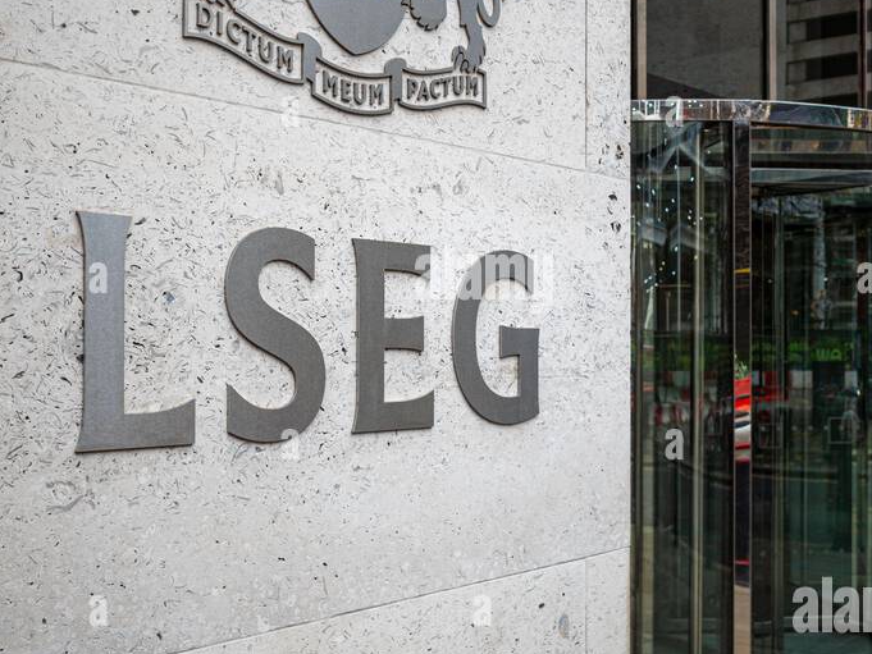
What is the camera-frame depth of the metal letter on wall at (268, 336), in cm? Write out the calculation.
Edge pixels: (272, 228), (276, 443)
Physical span across the view ≈ 33.7 cm
Span in pixels = √((276 − 272)² + (443 − 228)²) = 215 px
Focal length ≈ 1240 px
Depth = focal length × physical span ÷ span in pixels = 1240 × 33.7 ÷ 215 = 194.4 cm
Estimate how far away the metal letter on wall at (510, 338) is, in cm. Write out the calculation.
Edge pixels: (497, 250), (499, 427)
Physical span across the view ≈ 34.3 cm
Span in pixels = √((499 − 497)² + (427 − 250)²) = 177 px
Depth = focal length × physical span ÷ span in pixels = 1240 × 34.3 ÷ 177 = 240.3 cm
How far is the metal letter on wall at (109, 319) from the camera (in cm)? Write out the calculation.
Edge pixels: (128, 217), (128, 451)
Physical span across the view ≈ 32.2 cm
Span in pixels = 451 − 217 = 234 px
Depth = focal length × physical span ÷ span in pixels = 1240 × 32.2 ÷ 234 = 170.6 cm
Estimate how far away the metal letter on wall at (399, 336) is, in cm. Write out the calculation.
Edge pixels: (394, 242), (393, 433)
Physical span across the view ≈ 32.9 cm
Span in pixels = √((394 − 393)² + (433 − 242)²) = 191 px
Depth = focal length × physical span ÷ span in pixels = 1240 × 32.9 ÷ 191 = 213.6 cm
